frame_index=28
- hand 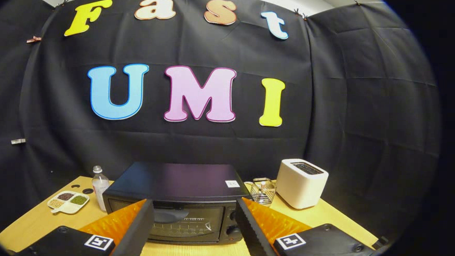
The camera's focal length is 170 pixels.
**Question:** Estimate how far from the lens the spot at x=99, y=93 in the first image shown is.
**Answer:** 25.4 inches

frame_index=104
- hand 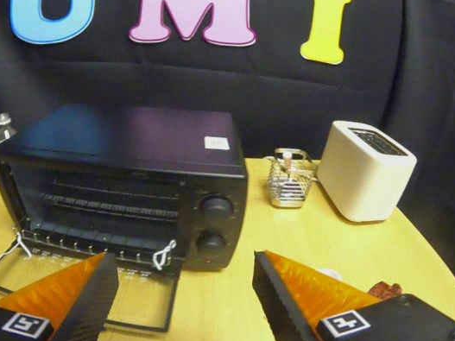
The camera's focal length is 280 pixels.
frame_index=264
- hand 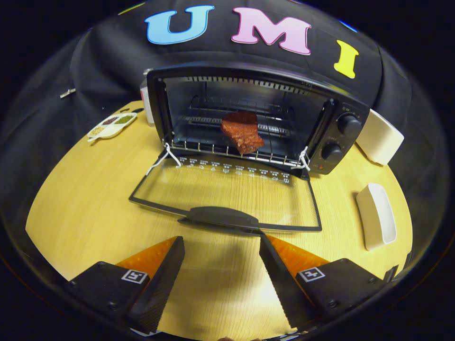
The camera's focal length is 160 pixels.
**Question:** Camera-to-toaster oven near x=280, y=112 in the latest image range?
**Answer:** 14.0 inches

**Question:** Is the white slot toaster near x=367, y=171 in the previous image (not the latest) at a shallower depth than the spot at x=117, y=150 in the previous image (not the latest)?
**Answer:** no

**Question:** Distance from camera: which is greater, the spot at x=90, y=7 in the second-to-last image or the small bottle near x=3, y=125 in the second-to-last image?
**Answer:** the spot at x=90, y=7 in the second-to-last image

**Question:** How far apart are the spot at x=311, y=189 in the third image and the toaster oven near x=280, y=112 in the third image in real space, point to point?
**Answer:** 9.2 inches

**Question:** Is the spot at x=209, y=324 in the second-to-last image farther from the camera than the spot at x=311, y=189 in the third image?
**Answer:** yes

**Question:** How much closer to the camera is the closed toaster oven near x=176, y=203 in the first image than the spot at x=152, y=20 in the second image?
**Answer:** 14.2 inches

